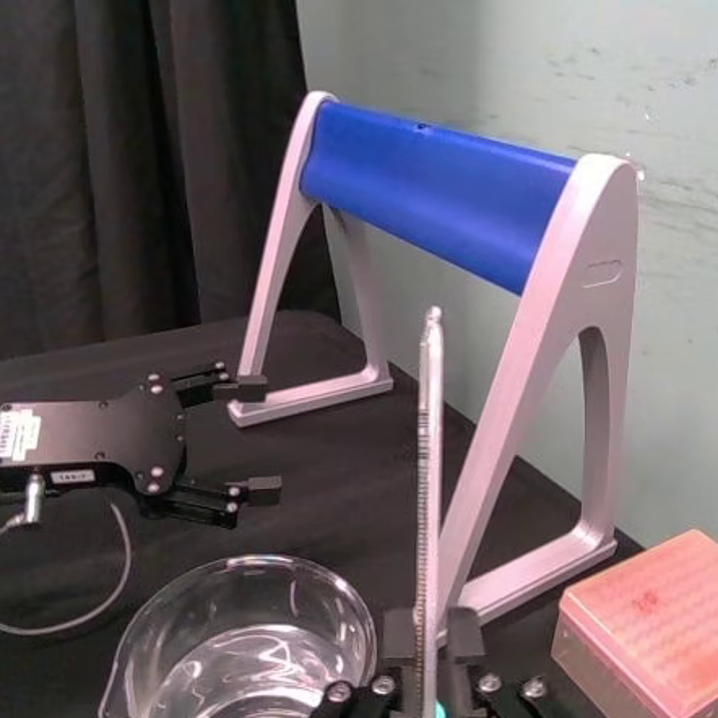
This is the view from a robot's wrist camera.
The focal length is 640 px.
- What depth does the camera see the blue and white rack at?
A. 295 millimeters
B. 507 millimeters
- A.
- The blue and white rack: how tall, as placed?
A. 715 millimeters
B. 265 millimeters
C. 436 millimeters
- B.
